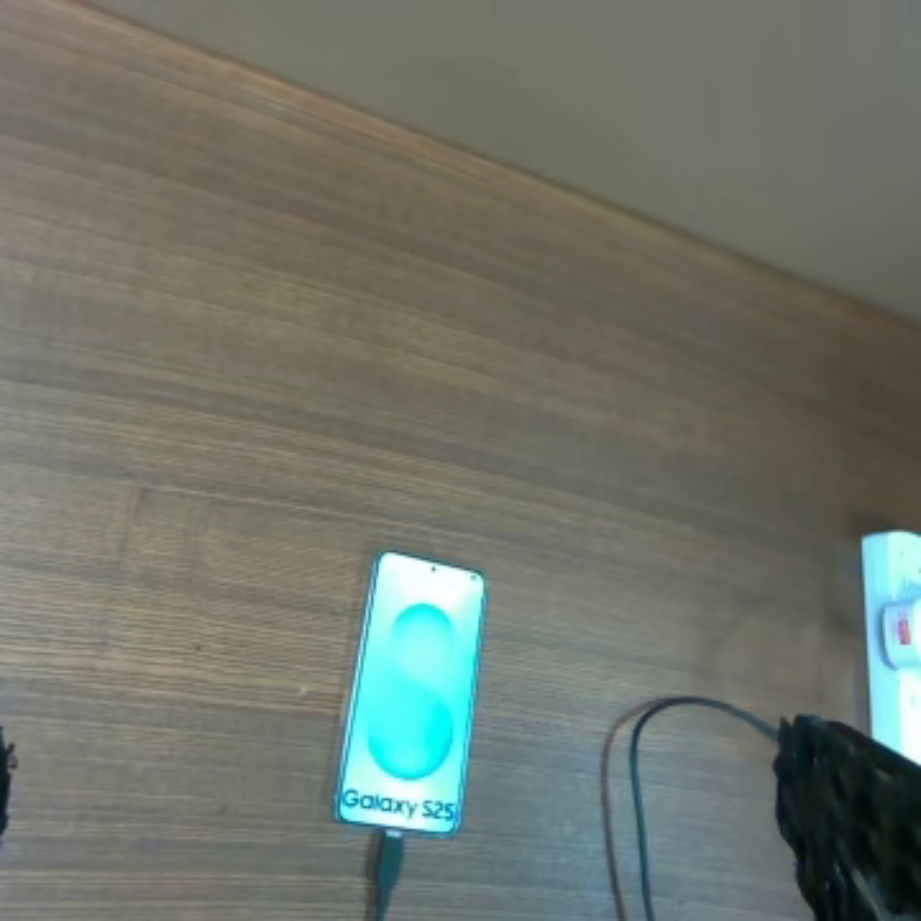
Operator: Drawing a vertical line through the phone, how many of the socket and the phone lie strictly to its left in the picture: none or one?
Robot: none
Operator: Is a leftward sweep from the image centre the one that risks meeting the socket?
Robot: no
